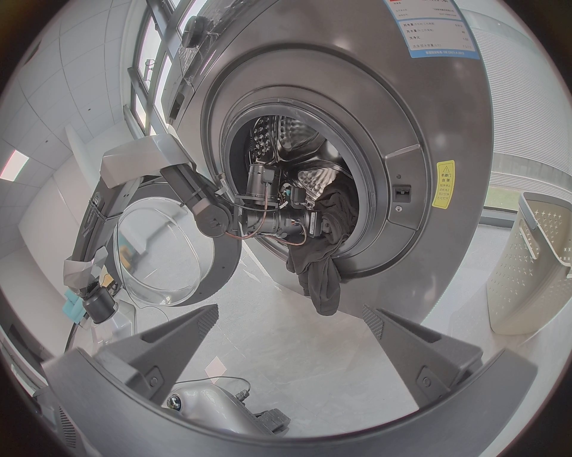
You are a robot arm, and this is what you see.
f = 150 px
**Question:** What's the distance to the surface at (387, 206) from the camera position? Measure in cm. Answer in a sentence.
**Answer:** The surface at (387, 206) lies at roughly 17.5 cm from the camera.

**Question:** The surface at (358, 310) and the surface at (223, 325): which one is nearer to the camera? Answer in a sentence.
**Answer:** Between the surface at (358, 310) and the surface at (223, 325), the one closer to the camera is the surface at (358, 310).

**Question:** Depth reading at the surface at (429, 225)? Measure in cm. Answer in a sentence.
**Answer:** The distance from the camera to the surface at (429, 225) is 14.4 cm.

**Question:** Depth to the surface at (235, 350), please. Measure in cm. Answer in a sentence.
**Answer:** In camera coordinates, the surface at (235, 350) has a depth of 50.2 cm.

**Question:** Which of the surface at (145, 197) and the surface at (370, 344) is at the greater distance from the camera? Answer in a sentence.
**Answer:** Measured from the camera, the farther of the surface at (145, 197) and the surface at (370, 344) is the surface at (370, 344).

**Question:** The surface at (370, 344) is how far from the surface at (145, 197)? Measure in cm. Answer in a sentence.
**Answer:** The distance separating the surface at (145, 197) and the surface at (370, 344) is roughly 74.0 cm.

